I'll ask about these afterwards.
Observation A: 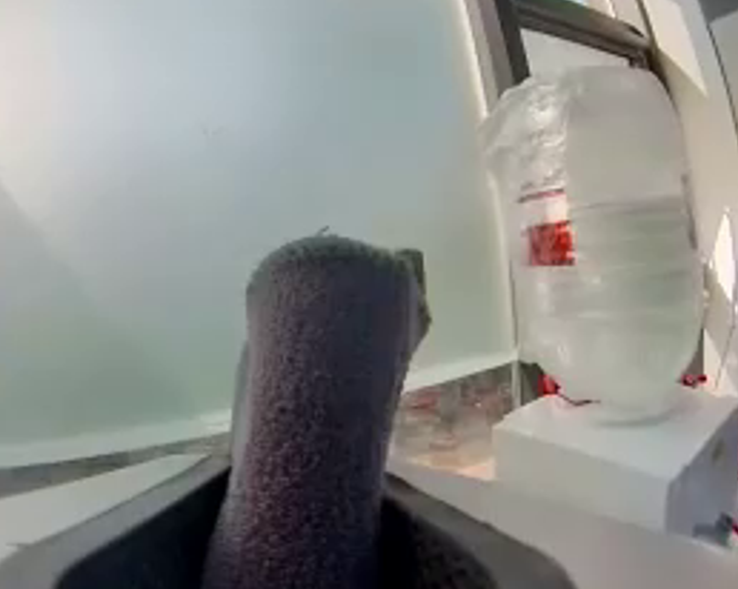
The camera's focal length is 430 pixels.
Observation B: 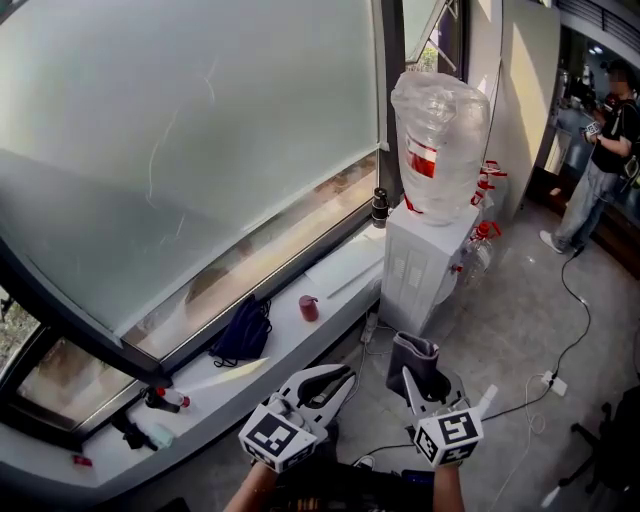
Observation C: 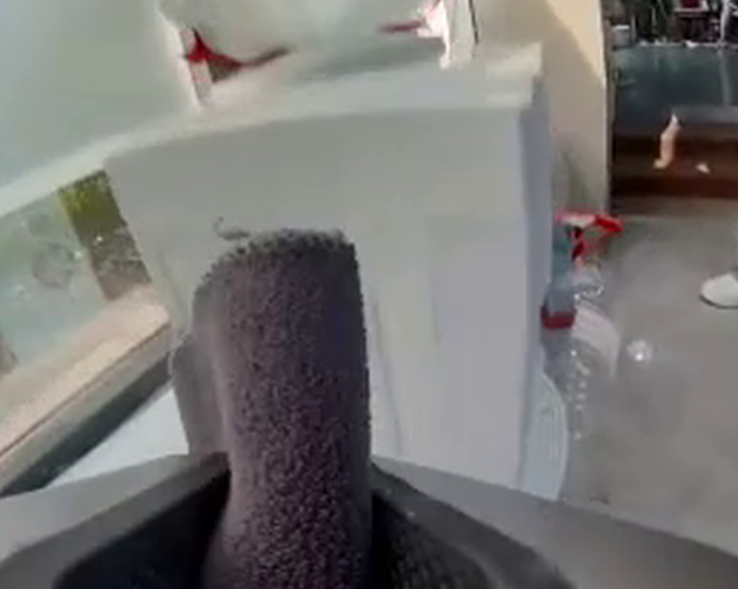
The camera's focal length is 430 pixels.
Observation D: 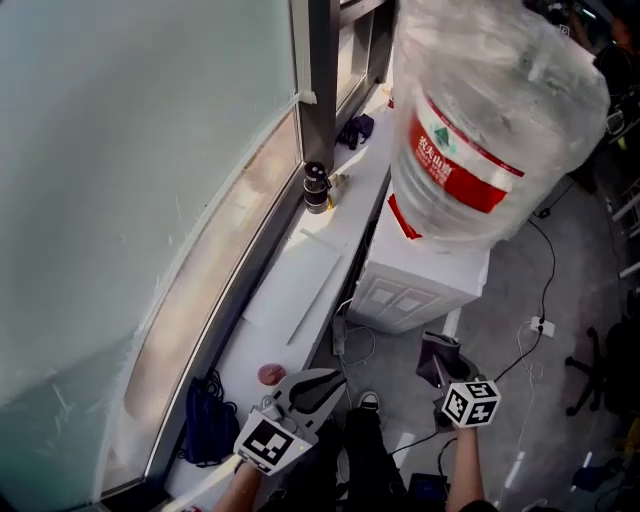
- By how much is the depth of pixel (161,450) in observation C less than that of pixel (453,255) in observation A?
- 561 mm.
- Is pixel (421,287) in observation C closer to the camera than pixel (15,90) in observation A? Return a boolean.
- True
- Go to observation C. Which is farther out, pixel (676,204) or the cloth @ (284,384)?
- Pixel (676,204).
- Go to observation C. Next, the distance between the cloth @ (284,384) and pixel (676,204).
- 2382 mm.
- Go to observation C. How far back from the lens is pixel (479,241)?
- 193 mm.
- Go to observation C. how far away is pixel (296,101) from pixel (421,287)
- 118 mm.
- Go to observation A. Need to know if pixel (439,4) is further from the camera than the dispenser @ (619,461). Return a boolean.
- True
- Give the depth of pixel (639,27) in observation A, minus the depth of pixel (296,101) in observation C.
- 1314 mm.
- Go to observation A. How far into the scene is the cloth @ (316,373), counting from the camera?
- 82 mm.
